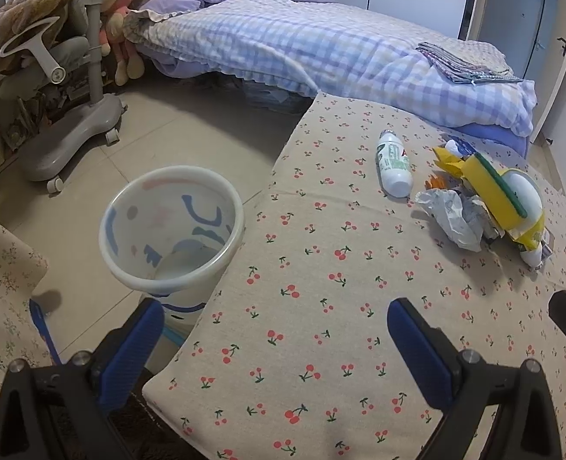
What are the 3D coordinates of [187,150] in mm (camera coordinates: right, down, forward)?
(-334, -281, 867)

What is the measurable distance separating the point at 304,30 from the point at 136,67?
1108 millimetres

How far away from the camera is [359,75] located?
0.527 metres

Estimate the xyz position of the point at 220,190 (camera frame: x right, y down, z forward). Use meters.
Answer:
(-0.083, -0.053, 0.347)

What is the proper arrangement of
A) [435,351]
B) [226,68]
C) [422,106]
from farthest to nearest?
1. [226,68]
2. [422,106]
3. [435,351]

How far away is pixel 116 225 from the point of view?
0.310 meters

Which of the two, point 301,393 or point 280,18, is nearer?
point 301,393

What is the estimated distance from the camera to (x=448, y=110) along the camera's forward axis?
40.9 cm

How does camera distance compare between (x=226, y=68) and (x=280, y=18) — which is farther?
(x=226, y=68)

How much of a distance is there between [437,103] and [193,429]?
60.9 centimetres

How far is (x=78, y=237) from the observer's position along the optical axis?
624 millimetres

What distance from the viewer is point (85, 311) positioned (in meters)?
0.499

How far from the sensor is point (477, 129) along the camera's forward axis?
0.421 meters

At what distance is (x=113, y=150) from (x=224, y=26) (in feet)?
2.090

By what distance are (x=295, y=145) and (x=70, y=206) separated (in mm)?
802

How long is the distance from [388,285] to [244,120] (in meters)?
0.936

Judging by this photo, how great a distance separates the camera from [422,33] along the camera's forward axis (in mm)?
930

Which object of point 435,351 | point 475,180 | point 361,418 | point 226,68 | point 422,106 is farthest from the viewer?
point 226,68

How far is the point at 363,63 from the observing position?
51.5cm

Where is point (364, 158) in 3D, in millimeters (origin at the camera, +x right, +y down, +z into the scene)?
(117, -101, 360)

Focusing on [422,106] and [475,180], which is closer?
[475,180]

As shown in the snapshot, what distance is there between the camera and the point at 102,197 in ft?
2.358

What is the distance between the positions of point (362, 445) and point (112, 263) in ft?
0.988
